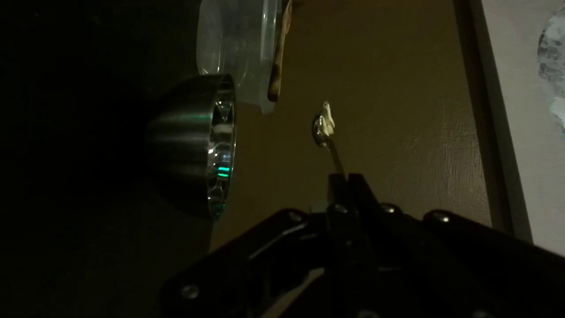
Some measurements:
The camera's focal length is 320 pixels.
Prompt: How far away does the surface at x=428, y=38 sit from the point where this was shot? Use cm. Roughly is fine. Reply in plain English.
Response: The surface at x=428, y=38 appears at a camera distance of 72 cm.

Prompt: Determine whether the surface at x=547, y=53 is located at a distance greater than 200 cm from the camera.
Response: No.

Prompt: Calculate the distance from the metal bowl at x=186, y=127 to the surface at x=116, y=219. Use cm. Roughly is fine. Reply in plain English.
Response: Measured in 3D, the distance from the metal bowl at x=186, y=127 to the surface at x=116, y=219 is 8 cm.

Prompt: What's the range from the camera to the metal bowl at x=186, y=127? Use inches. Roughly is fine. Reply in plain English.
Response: The estimated depth of the metal bowl at x=186, y=127 from the camera is 9 in.

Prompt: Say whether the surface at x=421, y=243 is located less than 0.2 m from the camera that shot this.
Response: Yes.

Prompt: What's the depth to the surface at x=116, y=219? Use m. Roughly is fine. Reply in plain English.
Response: The distance between the lens and the surface at x=116, y=219 is 0.23 m.

